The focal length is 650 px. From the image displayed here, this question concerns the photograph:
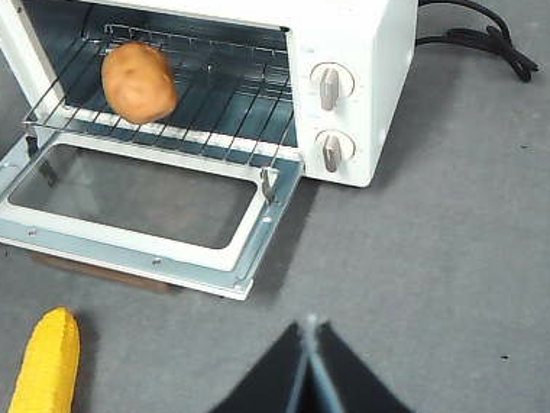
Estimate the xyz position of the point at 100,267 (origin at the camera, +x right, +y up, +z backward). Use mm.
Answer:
(-161, -56, -614)

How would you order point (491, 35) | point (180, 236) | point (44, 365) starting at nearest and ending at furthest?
point (44, 365), point (180, 236), point (491, 35)

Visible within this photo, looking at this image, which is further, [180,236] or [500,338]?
[180,236]

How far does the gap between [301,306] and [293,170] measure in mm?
130

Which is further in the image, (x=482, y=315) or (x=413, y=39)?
(x=413, y=39)

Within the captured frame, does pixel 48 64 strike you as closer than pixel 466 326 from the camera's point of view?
No

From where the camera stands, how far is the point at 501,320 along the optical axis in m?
0.550

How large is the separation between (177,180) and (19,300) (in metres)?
0.188

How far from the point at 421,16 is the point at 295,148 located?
0.332m

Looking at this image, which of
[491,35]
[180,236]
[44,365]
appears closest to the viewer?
[44,365]

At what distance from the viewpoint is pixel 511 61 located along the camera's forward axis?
735mm

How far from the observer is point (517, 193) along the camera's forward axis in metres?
0.635

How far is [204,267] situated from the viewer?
1.803 ft

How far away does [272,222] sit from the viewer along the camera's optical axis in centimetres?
57.4

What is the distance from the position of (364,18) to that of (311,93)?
0.080m

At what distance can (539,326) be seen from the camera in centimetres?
54.3

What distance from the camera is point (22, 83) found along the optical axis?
67.2 cm

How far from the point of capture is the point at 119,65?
22.76 inches

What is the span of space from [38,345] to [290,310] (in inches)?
8.13

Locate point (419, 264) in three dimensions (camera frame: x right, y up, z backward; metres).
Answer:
(0.133, -0.053, -0.594)

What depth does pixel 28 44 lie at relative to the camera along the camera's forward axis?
24.59 inches

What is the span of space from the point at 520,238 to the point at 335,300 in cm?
18.7

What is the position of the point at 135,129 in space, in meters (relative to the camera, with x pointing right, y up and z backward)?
(-0.141, 0.078, -0.670)
